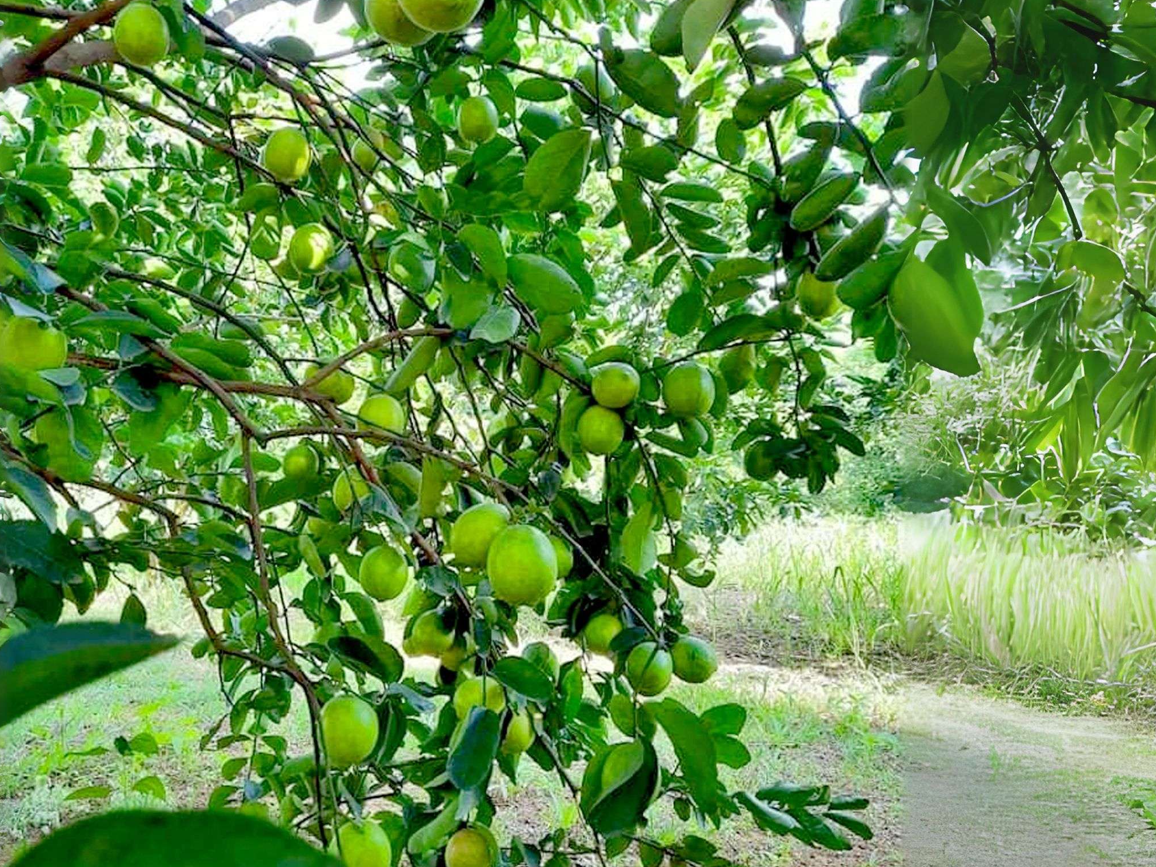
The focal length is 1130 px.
(1) Quick one: depth of the green leaf at column 689, row 751?
Solution: Approximately 57.2 cm
(2) is pixel column 7, row 698 further away than 40 cm from cam
Return a boolean.
Solution: False
(3) How far from the camera would you say pixel column 1145, row 362 is?
Solution: Approximately 70.3 cm
(4) Compute the depth of pixel column 978, row 103 in camera coordinates.
Solution: Approximately 48.2 cm
